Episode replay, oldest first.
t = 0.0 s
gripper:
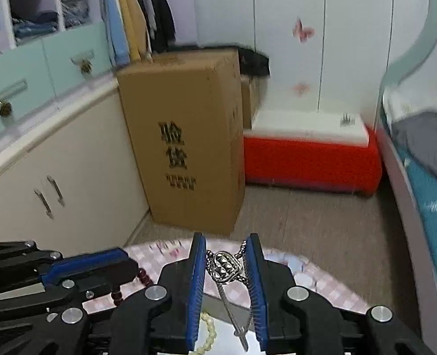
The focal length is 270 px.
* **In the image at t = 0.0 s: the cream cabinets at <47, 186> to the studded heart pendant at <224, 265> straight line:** 871 millimetres
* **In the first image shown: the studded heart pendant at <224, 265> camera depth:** 126 millimetres
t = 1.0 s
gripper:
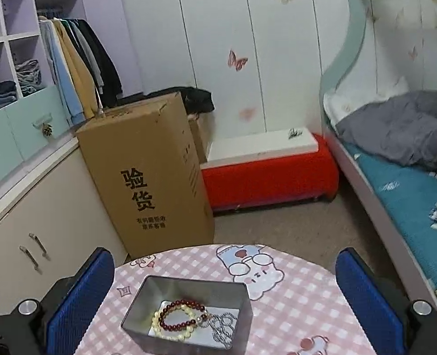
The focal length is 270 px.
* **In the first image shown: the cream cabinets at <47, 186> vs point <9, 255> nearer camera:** point <9, 255>
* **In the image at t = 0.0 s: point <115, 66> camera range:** 1134 millimetres
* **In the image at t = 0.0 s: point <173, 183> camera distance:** 1268 millimetres
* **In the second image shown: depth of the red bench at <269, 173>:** 1510 millimetres
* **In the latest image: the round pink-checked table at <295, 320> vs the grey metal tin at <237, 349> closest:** the grey metal tin
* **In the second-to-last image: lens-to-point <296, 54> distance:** 1423 millimetres
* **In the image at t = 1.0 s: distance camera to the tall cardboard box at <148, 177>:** 1172 millimetres
